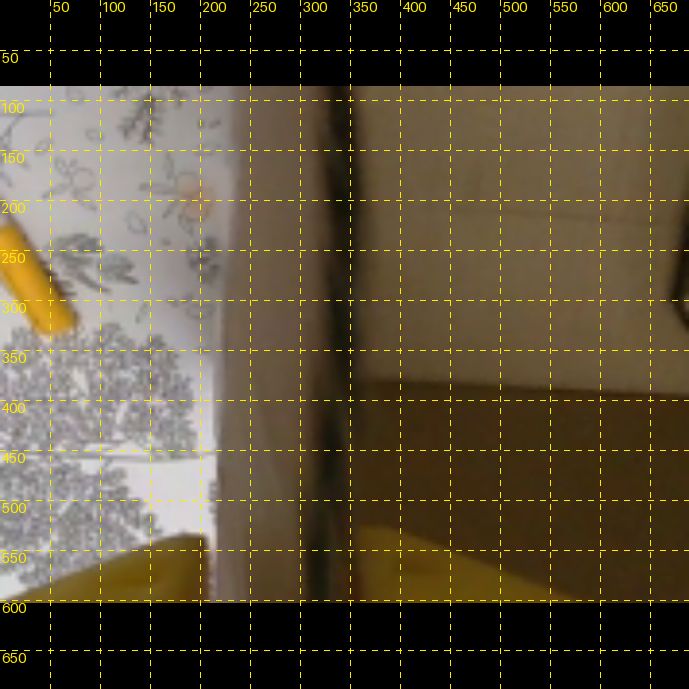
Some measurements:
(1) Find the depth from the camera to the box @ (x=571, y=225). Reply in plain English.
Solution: Looks like 11.0 in.
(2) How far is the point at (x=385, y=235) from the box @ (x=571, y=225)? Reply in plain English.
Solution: Just about 2.7 in.
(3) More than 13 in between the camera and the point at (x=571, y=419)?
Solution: No.
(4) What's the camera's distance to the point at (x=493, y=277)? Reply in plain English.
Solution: Its depth is about 10.8 in.
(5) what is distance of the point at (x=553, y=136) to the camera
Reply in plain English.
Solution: Looks like 10.6 in.
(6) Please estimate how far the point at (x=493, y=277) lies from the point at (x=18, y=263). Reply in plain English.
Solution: Somewhere around 6.5 in.
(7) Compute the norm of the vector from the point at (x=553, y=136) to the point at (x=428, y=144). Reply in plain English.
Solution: Best guess: 1.7 in.
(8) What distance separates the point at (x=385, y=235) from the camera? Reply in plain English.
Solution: Looks like 10.4 in.
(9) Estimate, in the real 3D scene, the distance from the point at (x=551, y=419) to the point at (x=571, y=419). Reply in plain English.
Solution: That's roughly 0.3 in.
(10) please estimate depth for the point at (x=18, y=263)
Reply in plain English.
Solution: Somewhere near 10.0 in.
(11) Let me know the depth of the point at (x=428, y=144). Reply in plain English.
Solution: The depth is 10.2 in.
